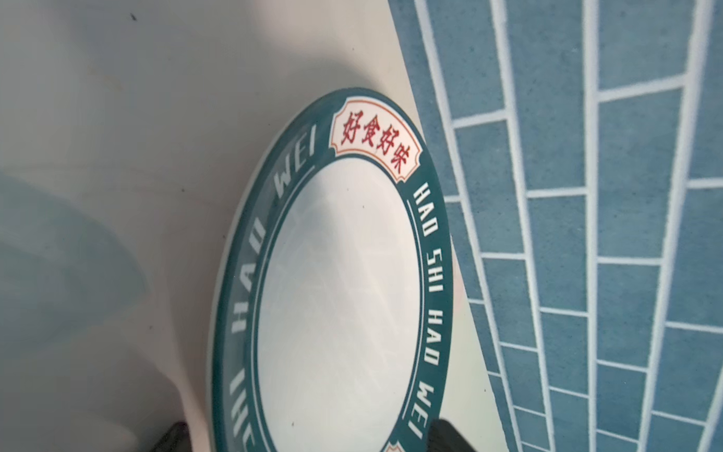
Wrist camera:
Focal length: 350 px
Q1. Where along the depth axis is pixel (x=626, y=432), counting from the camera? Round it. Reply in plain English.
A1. That's 17 inches.

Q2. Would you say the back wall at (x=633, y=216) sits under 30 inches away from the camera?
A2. yes

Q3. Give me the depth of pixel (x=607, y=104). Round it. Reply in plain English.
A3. Somewhere near 9 inches.

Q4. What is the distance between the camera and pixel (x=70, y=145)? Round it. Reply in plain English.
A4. Estimated at 3 inches.

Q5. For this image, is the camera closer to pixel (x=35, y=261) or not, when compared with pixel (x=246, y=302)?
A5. yes

